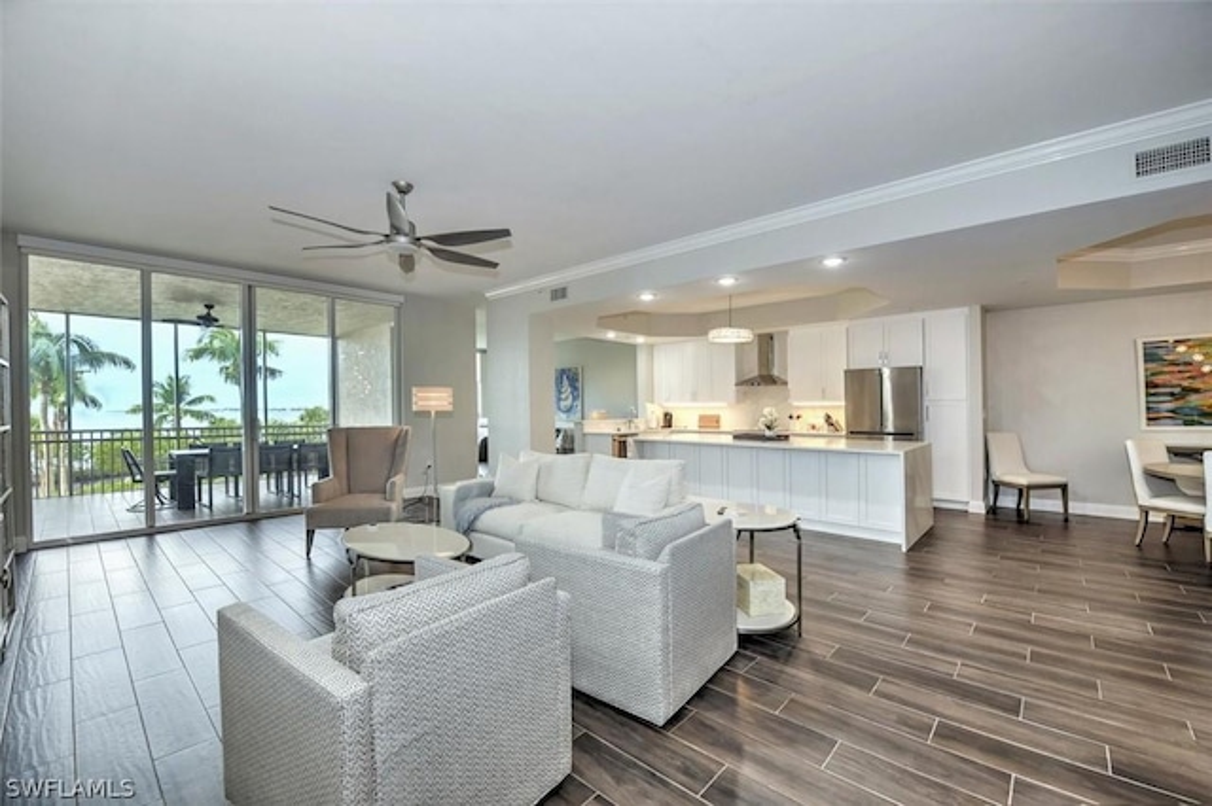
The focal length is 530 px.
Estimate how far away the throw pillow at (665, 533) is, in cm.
231.8
